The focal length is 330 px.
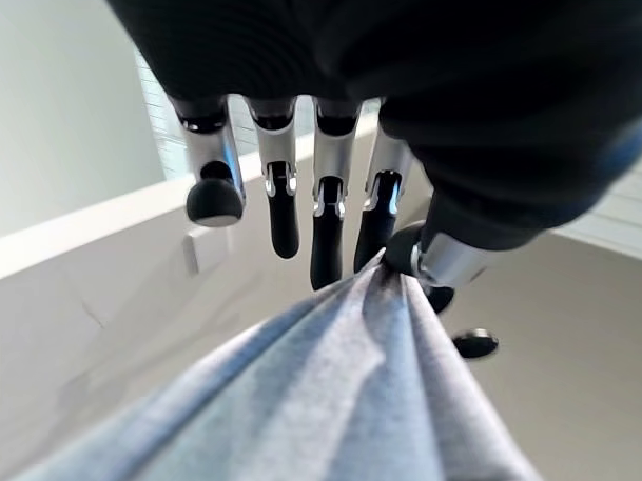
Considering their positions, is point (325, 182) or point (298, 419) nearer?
point (298, 419)

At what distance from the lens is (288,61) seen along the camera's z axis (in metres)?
0.072

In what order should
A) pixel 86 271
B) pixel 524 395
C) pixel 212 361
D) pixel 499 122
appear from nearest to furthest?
1. pixel 499 122
2. pixel 212 361
3. pixel 86 271
4. pixel 524 395

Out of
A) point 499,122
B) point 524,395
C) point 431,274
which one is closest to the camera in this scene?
point 499,122

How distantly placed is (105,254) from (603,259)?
1179 mm

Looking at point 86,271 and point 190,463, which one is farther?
point 86,271

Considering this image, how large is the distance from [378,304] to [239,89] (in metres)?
0.066

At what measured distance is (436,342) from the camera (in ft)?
0.427

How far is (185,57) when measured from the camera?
7.5cm

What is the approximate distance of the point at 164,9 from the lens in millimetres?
68

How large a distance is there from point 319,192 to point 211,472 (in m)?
0.114

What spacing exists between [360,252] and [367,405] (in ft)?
0.287

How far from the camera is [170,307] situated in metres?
0.570

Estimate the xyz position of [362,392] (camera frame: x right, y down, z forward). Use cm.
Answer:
(0.9, 3.5, 7.4)

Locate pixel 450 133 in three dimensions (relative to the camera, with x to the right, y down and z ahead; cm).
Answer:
(2.4, -2.0, 6.2)

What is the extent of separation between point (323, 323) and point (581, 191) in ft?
0.208

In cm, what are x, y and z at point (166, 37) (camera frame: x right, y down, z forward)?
(-3.1, -4.1, 7.0)

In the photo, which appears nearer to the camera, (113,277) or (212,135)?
(212,135)

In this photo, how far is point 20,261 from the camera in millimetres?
423

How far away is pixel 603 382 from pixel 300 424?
81.6 cm

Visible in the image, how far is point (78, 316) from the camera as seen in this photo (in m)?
0.468

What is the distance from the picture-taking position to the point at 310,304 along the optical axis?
10.0 cm

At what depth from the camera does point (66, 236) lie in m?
0.474
